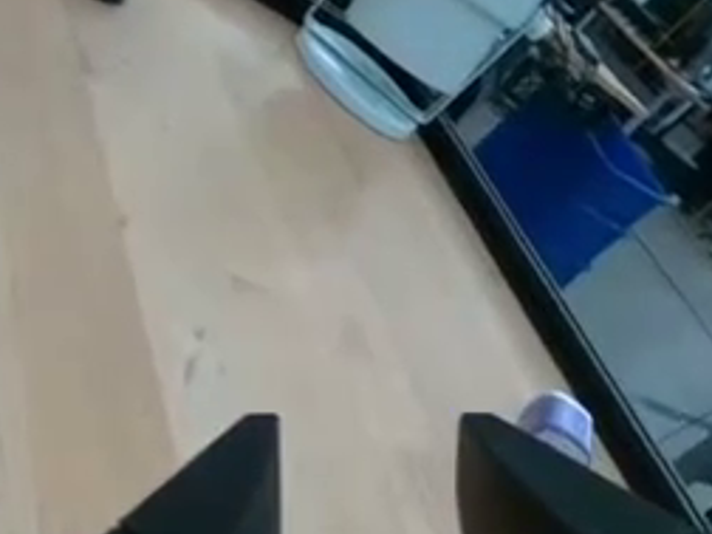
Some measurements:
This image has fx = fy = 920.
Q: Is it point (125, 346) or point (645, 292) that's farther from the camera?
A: point (645, 292)
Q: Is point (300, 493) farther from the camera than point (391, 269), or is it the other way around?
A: point (391, 269)
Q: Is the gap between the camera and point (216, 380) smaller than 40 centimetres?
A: yes
